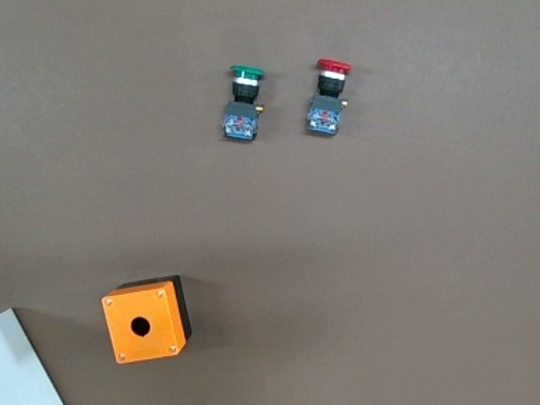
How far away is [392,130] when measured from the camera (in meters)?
0.623

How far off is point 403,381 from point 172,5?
20.20 inches

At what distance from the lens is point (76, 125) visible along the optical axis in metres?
0.665

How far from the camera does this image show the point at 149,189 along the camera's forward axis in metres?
0.663

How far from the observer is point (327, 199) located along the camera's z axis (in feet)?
2.099

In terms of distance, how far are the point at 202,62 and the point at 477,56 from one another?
30.8cm

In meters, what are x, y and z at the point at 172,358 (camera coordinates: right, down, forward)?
(-0.119, 0.192, 0.683)

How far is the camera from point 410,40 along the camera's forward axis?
2.003ft

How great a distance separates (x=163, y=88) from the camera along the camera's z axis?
0.648 m

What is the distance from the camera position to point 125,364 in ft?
2.263

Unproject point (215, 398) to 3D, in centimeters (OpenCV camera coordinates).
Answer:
(-6.8, 24.4, 68.3)

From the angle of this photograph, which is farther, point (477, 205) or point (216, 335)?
point (216, 335)

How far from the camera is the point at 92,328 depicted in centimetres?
69.0

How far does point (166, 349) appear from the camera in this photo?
61.6 centimetres

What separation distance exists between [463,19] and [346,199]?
237mm

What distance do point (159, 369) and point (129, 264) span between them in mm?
137

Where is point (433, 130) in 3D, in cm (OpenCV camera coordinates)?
(18.6, -8.1, 61.8)

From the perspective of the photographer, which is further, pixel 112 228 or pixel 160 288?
pixel 112 228

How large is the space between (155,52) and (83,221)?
21.3 cm

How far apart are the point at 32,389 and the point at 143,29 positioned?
1.422 ft

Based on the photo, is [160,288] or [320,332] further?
[320,332]
